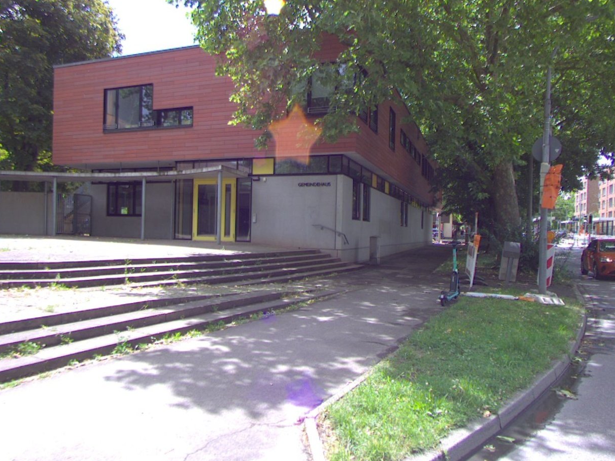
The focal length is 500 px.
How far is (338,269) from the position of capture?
51.2 feet

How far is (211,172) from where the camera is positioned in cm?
1839

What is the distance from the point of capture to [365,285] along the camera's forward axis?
12.2 metres

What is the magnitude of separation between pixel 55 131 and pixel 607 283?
2241 cm

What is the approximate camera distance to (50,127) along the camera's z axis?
23998mm

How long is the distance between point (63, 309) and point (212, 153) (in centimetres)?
1430

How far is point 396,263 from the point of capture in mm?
20867

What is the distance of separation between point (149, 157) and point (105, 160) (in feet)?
7.51

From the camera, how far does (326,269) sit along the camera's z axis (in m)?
15.1

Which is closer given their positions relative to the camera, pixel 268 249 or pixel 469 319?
pixel 469 319

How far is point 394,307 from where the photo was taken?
9.04m

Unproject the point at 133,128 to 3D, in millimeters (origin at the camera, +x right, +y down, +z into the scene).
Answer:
(-7434, -4205, 20736)

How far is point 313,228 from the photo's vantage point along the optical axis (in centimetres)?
1868

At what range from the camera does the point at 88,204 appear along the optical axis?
23808 mm

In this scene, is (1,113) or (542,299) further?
(1,113)

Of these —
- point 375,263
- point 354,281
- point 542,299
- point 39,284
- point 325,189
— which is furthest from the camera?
point 375,263

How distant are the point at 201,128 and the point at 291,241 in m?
5.66

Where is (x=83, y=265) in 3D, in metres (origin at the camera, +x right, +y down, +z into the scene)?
(-4.07, 0.61, 8.75)

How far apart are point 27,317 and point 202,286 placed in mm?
4591

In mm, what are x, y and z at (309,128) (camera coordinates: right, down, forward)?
(24, -2492, 12798)

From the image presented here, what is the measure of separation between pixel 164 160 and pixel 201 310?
14921 millimetres

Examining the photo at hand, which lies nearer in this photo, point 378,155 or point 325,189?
point 325,189

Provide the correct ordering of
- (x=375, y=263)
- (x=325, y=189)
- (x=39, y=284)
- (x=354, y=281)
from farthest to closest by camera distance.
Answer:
(x=375, y=263) > (x=325, y=189) > (x=354, y=281) > (x=39, y=284)
